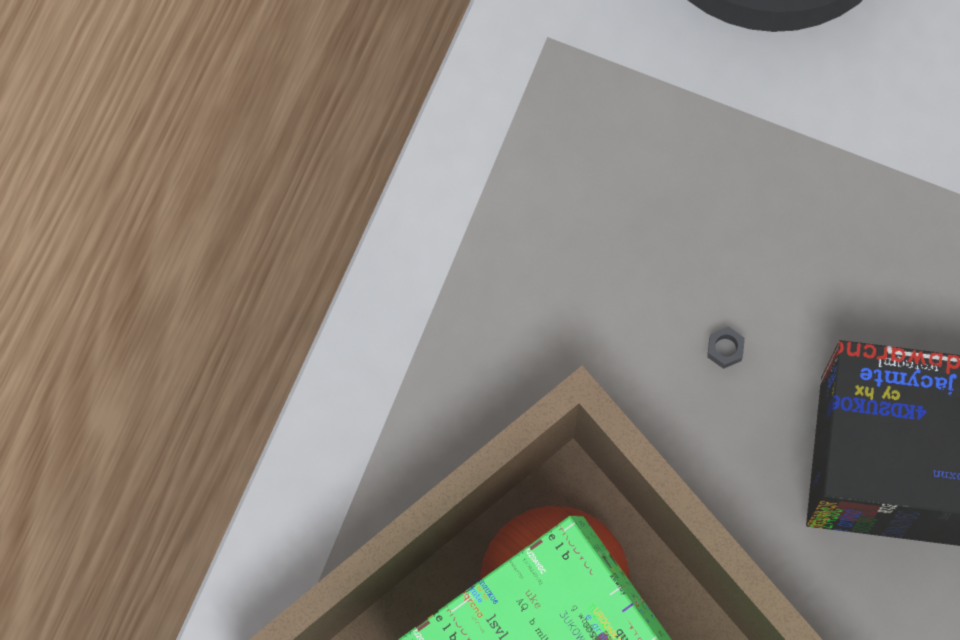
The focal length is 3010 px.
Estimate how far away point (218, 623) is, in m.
1.373
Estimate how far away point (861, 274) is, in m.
1.416
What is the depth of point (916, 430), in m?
1.323
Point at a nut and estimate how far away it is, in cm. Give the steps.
Pixel: (729, 336)
Endpoints: (723, 368), (728, 326)
Span in the image = √((728 − 723)² + (368 − 326)²) = 42 px
True span ≈ 2.0 cm
Depth = focal length × true span ÷ span in the image = 3010 × 2.0 ÷ 42 = 143.3 cm
